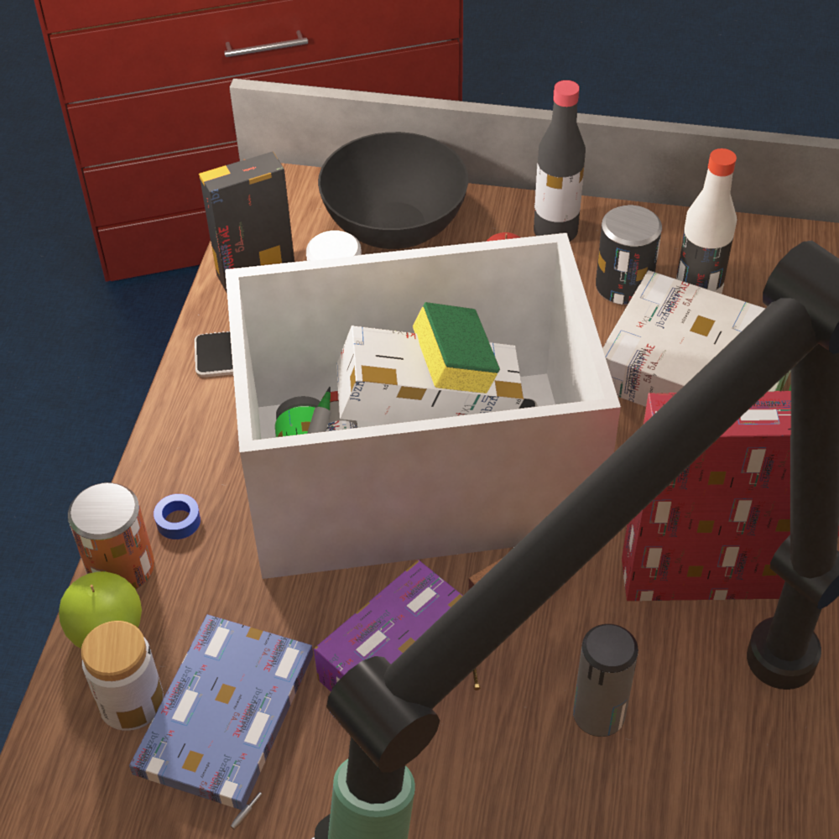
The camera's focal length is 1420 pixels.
Question: What's the distance from my viewpoint to the bottle located at (560, 168)?
Answer: 179cm

Question: Is distance camera to the sponge located at (455, 348) smaller than 200cm? Yes or no?
Answer: Yes

Question: Which is the closer of the two, pixel (394, 85) or pixel (387, 136)?
Answer: Pixel (387, 136)

Question: Say which is more distant from the camera: pixel (260, 513) or pixel (548, 72).
Answer: Pixel (548, 72)

Question: Depth reading at the can located at (605, 680)?
Answer: 133cm

